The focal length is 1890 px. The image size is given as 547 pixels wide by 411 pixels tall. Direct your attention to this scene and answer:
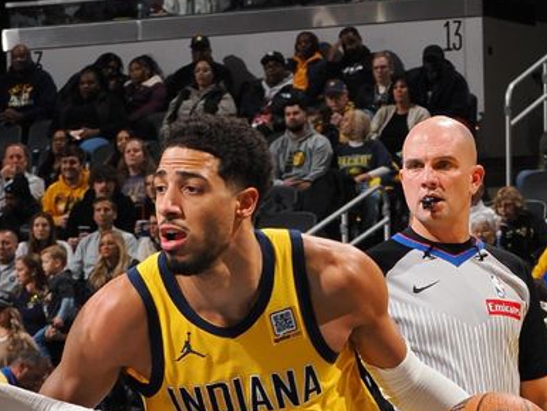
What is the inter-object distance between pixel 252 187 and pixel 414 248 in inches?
45.4

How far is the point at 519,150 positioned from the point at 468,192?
14.0 metres

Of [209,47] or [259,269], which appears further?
[209,47]

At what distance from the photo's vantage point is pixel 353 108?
16.5 meters

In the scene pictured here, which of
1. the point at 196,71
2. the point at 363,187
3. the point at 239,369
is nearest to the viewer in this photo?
the point at 239,369

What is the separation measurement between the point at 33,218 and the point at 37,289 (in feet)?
5.62

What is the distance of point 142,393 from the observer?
16.9 feet

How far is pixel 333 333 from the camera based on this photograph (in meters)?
5.12

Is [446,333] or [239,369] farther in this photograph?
[446,333]

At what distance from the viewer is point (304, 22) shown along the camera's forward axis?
66.5 feet

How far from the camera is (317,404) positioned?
509cm

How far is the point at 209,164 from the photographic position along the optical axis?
16.9 feet

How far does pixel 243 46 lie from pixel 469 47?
97.3 inches

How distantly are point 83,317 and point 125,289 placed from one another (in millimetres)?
139

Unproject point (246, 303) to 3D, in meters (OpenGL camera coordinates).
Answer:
(-0.07, -0.26, -5.06)

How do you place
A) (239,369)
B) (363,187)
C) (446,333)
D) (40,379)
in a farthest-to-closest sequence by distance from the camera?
1. (363,187)
2. (40,379)
3. (446,333)
4. (239,369)

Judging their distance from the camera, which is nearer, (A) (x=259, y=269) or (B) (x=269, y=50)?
(A) (x=259, y=269)

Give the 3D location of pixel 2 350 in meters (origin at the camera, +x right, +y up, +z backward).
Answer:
(-1.74, -0.93, -12.07)

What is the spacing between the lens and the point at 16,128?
64.0 ft

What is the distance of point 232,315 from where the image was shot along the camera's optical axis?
506cm

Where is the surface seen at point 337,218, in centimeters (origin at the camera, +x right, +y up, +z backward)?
(52, -10, -1545)

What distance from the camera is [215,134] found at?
17.2 feet

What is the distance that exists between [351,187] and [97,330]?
1044cm
